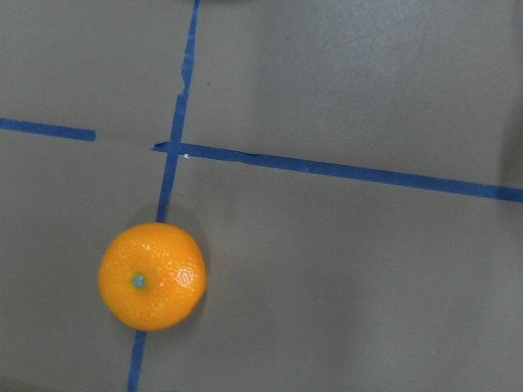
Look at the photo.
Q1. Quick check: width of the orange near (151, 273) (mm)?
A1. 74 mm

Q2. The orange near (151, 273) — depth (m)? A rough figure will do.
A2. 0.26 m

